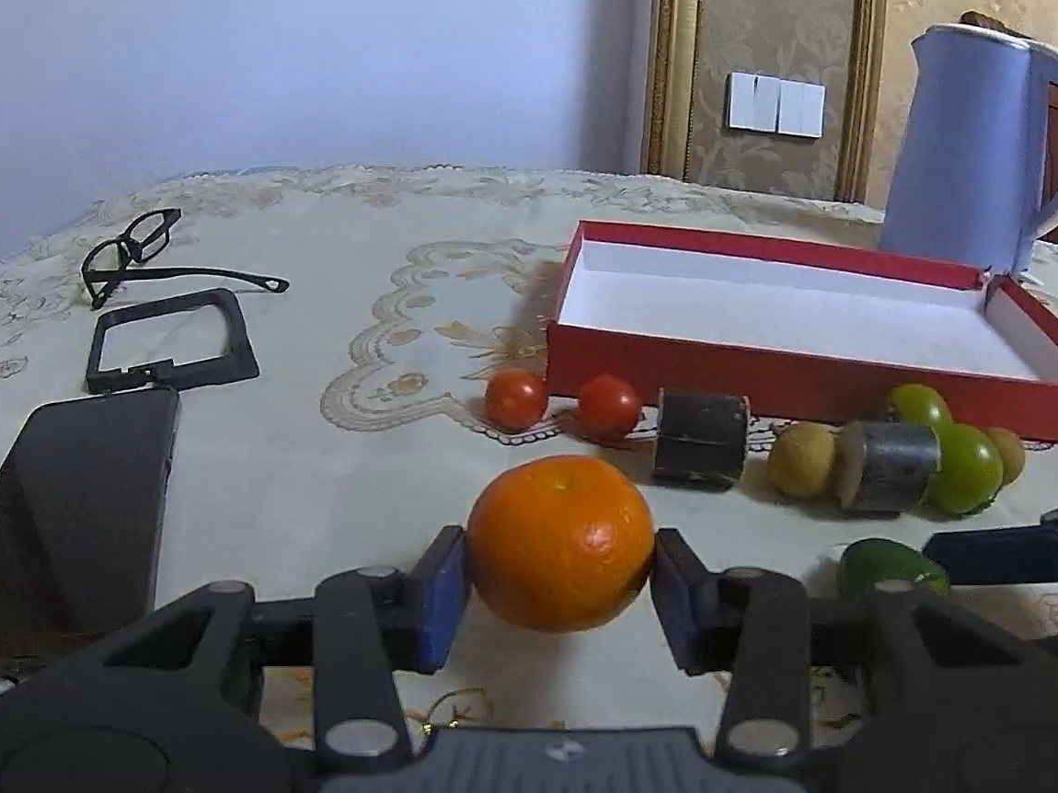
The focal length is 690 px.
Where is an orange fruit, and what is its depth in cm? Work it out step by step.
Location: (560, 534)
Endpoints: (467, 551), (652, 536)
Size in the image = sqrt((652 - 467)^2 + (551 - 536)^2) = 186 px
Actual size ≈ 3.8 cm
Distance = focal length * actual size / size in the image = 690 * 3.8 / 186 = 14.1 cm
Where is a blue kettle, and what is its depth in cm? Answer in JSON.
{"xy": [969, 168], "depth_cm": 49.6}
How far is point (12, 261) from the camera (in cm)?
45.8
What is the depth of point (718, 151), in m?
1.02
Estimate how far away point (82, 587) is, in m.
0.17
